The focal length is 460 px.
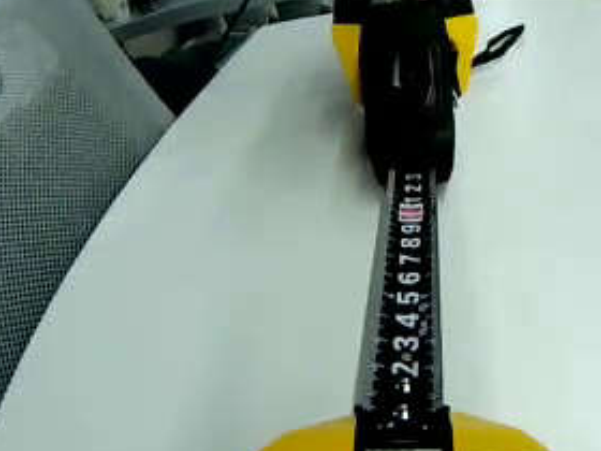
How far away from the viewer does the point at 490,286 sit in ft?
0.58

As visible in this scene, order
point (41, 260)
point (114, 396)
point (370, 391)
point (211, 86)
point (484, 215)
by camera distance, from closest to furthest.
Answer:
point (370, 391)
point (114, 396)
point (484, 215)
point (41, 260)
point (211, 86)

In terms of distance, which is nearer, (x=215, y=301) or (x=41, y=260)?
(x=215, y=301)

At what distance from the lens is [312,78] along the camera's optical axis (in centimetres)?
38.2

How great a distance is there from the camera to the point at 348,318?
186mm

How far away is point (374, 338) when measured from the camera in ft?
0.49

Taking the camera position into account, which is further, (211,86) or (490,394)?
(211,86)

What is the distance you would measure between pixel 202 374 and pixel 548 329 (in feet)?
0.47

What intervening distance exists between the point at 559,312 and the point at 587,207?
0.07m

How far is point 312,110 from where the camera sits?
1.097 ft

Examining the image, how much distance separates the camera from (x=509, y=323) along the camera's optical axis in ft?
0.53

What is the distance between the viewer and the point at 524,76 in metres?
0.30

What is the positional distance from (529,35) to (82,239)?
0.43m

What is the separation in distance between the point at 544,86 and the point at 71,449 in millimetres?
366

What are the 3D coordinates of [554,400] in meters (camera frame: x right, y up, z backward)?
(0.085, -0.063, -0.132)

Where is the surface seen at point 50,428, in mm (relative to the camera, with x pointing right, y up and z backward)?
(-126, -95, -180)

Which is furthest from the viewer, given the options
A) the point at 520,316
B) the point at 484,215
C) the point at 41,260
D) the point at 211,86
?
the point at 211,86

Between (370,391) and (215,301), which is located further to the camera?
(215,301)

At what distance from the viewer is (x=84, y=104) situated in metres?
0.34

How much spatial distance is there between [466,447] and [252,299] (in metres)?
0.14

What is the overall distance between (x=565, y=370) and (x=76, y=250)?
0.32 m

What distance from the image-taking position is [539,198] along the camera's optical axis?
0.20 metres

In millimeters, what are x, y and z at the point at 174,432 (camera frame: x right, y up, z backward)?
(-54, -82, -166)
